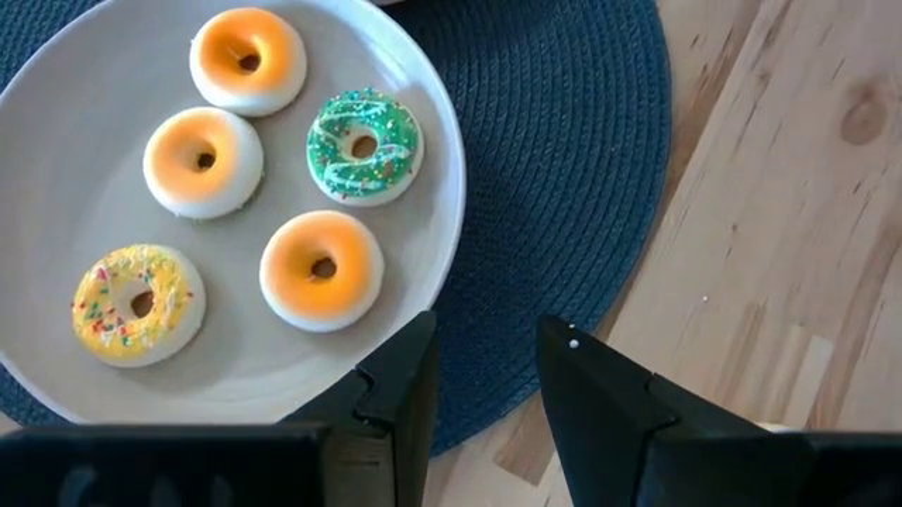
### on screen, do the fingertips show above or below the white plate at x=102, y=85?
below

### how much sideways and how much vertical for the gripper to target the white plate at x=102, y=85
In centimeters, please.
left by 17.0, up by 5.9

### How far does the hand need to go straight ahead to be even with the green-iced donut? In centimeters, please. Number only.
8.7

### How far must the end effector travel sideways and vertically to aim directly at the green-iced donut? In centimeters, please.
left by 4.8, up by 2.2

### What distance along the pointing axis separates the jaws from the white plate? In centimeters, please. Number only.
12.2

